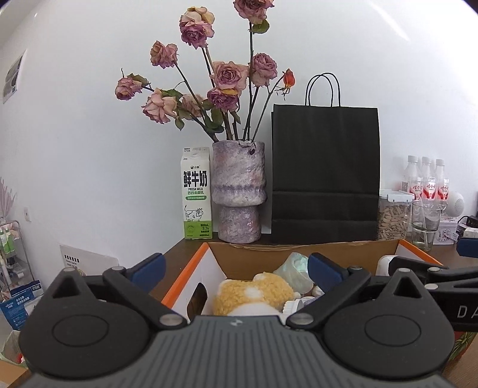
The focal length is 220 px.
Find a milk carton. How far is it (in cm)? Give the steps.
Location: (194, 162)
Edge pixels: (194, 147), (198, 238)
Apparent span = sqrt((198 - 194)^2 + (238 - 147)^2) = 91 px
Actual span ≈ 23.2 cm
Depth = focal length * actual span / apparent span = 220 * 23.2 / 91 = 56.1 cm
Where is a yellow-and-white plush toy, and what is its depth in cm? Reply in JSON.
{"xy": [268, 290], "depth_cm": 23.4}
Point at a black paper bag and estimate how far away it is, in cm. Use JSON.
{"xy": [326, 150], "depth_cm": 46.2}
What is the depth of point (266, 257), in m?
0.330
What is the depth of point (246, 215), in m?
0.523
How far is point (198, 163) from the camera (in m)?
0.535
